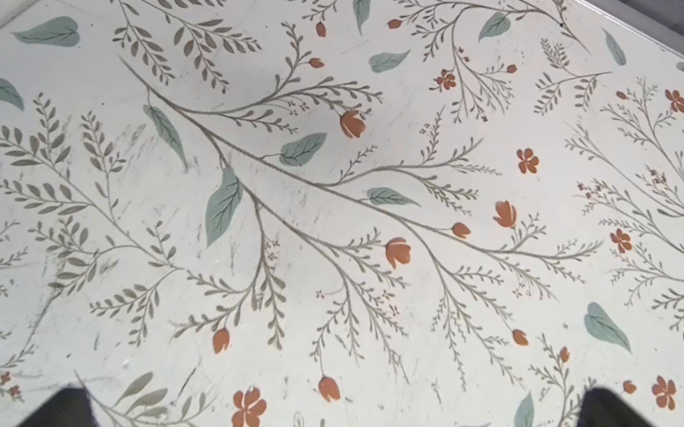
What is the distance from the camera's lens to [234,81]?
0.286m

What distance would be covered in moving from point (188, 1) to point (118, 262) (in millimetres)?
146

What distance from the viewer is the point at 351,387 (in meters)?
0.266

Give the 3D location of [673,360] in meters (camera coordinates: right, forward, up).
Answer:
(0.194, 0.320, -0.077)

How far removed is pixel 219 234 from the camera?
10.43 inches

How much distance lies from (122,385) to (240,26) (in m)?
0.188

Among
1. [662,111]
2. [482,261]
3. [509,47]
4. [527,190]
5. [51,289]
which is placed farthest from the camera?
[662,111]

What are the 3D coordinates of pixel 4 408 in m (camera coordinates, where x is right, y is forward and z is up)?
(-0.141, 0.226, -0.074)

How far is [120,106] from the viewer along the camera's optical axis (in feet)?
0.870

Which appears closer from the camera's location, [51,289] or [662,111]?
[51,289]

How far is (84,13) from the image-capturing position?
271 mm

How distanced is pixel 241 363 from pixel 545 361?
6.50 inches

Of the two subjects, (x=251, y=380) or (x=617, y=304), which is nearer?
(x=251, y=380)

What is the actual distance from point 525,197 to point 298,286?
151 millimetres

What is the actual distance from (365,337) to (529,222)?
0.402 feet

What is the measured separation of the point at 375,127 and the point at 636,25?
0.266 meters

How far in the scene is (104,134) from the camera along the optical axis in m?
0.260

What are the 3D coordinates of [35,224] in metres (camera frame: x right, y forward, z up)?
(-0.145, 0.243, -0.004)

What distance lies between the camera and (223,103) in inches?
11.07

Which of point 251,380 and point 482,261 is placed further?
point 482,261

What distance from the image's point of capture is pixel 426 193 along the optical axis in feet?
0.993

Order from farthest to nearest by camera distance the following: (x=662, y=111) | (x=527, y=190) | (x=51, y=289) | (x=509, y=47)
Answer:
(x=662, y=111)
(x=509, y=47)
(x=527, y=190)
(x=51, y=289)

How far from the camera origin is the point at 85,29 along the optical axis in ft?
0.882
